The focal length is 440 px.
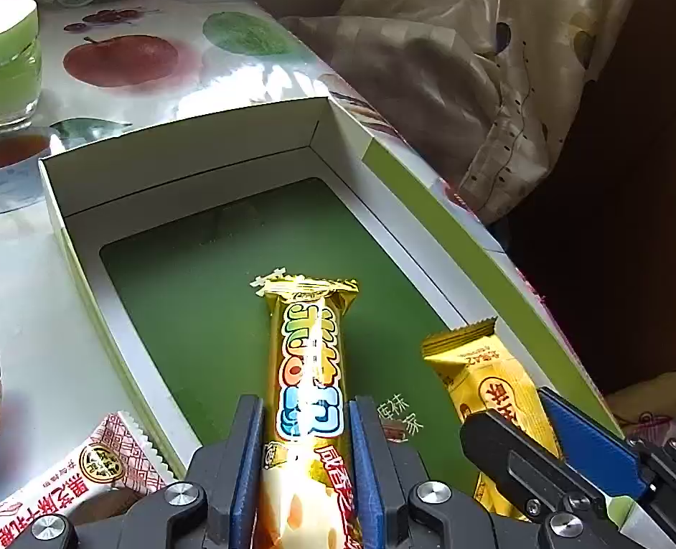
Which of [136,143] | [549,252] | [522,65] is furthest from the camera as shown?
[549,252]

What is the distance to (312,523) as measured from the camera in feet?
0.300

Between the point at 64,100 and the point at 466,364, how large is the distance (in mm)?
253

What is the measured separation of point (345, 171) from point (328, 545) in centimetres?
18.2

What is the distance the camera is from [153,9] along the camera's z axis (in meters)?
0.312

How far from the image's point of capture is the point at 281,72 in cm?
29.2

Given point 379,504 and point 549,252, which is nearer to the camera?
point 379,504

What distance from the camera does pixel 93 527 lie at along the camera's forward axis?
0.064m

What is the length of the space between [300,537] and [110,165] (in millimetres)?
152

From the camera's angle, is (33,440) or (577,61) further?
(577,61)

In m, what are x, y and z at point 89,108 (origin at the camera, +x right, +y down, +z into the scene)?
(-0.141, -0.099, 0.213)

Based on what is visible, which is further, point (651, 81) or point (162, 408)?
point (651, 81)

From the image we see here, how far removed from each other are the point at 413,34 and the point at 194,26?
0.304 meters

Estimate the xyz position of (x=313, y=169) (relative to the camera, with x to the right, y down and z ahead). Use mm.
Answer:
(-12, -56, 231)

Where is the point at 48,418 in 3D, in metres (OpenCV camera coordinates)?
(-0.096, 0.047, 0.119)

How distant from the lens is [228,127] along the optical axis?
0.191 metres

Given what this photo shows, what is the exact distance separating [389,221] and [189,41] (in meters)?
0.213

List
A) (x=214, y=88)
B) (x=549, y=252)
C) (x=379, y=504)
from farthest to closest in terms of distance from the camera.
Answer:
(x=549, y=252) → (x=214, y=88) → (x=379, y=504)

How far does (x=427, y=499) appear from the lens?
0.247 ft

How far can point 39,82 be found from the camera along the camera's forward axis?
191 mm

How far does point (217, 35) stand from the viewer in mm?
304

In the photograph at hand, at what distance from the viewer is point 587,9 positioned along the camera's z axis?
16.73 inches

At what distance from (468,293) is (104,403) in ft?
0.521
